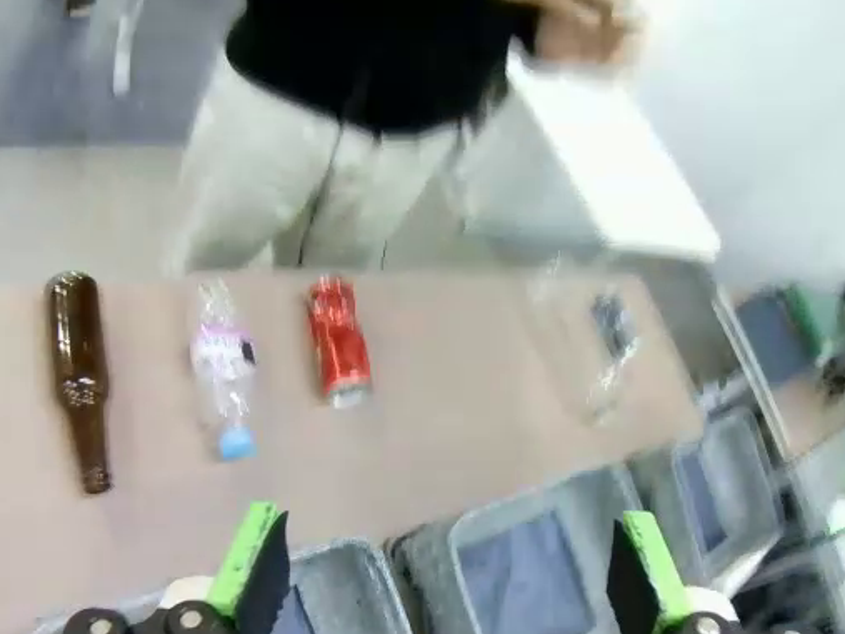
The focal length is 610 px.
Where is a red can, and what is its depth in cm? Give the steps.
Pixel: (345, 372)
Edge pixels: (327, 275), (350, 403)
Size in the image = sqrt((350 - 327)^2 + (403 - 275)^2) = 130 px
Physical size ≈ 14.0 cm
Distance from the camera = focal length * physical size / size in the image = 610 * 14.0 / 130 = 65.7 cm
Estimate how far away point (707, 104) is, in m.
2.268
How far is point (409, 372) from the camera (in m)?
0.707
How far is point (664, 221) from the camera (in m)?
1.341
